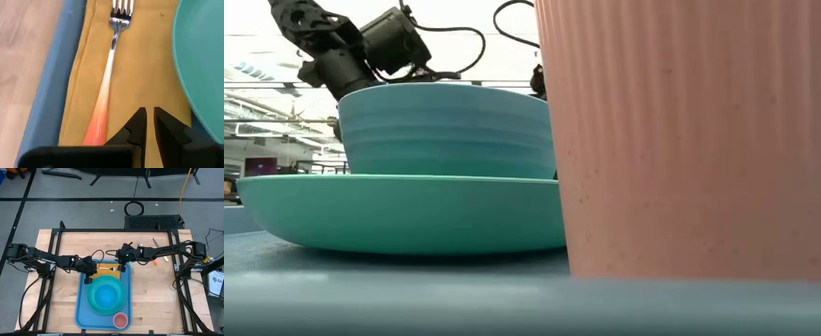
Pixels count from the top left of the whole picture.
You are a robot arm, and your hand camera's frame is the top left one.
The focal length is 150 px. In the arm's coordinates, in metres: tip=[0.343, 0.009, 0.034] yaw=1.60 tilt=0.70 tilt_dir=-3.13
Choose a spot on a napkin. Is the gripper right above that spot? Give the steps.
Napkin: pixel (142, 61)
Where the gripper would land: (145, 116)
Gap right in the picture ≈ -0.001 m
Gap up in the picture ≈ 0.055 m
Picture right, in the arm's axes = (cos(yaw), sin(yaw)) = (cos(1.60), sin(1.60)) = (-0.029, 1.000)
Picture up, in the arm's axes = (-sin(yaw), cos(yaw)) = (-1.000, -0.029)
Move = gap right × picture right + gap up × picture up = -0.001 × (-0.029, 1.000) + 0.055 × (-1.000, -0.029) = (-0.055, -0.003) m
Target = tip + move = (0.343, 0.009) + (-0.055, -0.003) = (0.288, 0.006) m
Length of the move = √((-0.055)² + (-0.003)²) = 0.055 m
Lined up (within 0.02 m)? 0.055 ≥ 0.02, so no
